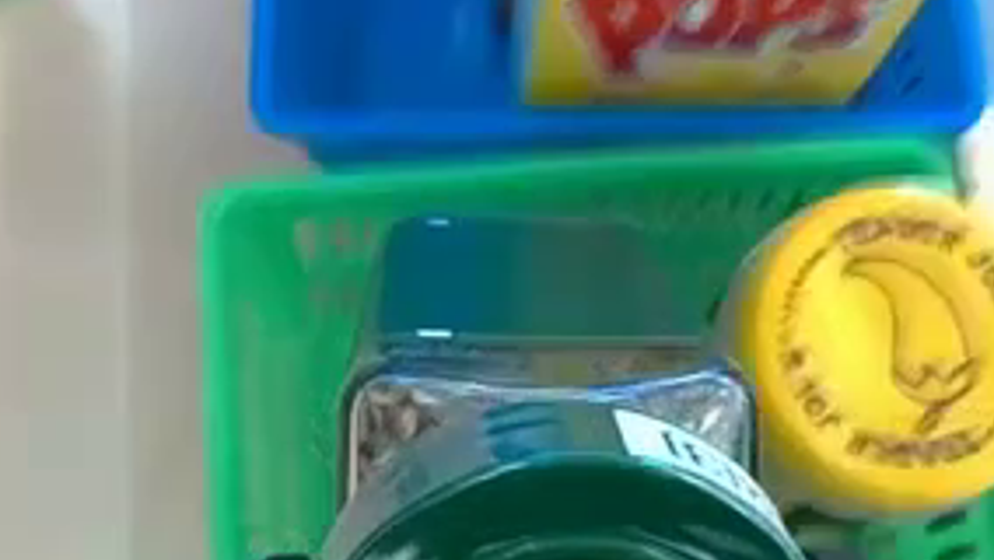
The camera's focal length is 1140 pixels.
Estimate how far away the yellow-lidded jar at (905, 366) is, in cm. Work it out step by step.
Real size ≈ 4.8 cm
Edge pixels: (858, 190), (944, 508)
Size in the image = √((944 - 858)² + (508 - 190)²) = 329 px
Depth = focal length × real size / size in the image = 1140 × 4.8 / 329 = 16.6 cm
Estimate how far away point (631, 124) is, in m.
0.231
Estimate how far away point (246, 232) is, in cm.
22.7
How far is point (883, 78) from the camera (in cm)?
24.9
